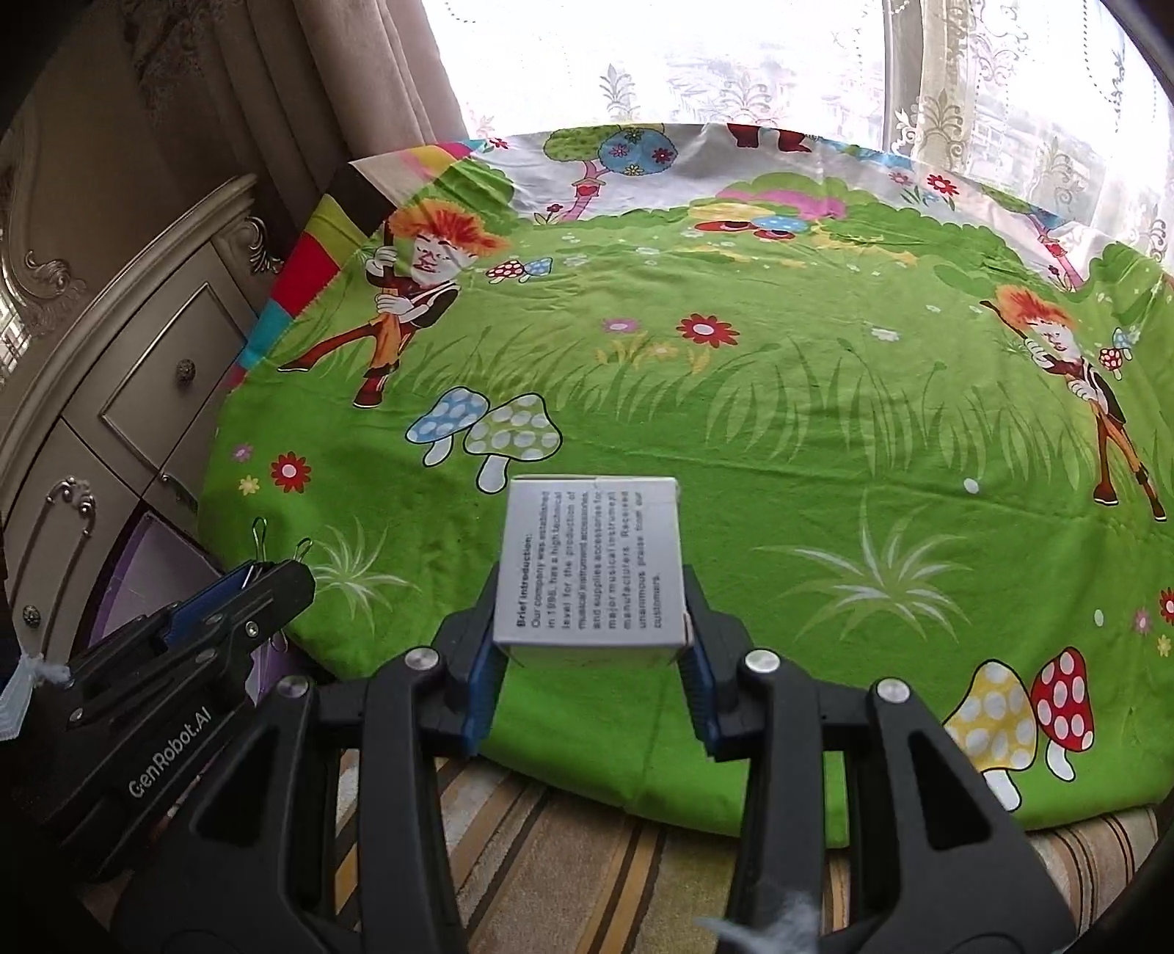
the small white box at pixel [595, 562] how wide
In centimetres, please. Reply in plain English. From the image, the width of the small white box at pixel [595, 562] is estimated at 3.9cm.
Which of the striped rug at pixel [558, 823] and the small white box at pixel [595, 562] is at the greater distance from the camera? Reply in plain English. Given the striped rug at pixel [558, 823] and the small white box at pixel [595, 562], the farther one from the lens is the striped rug.
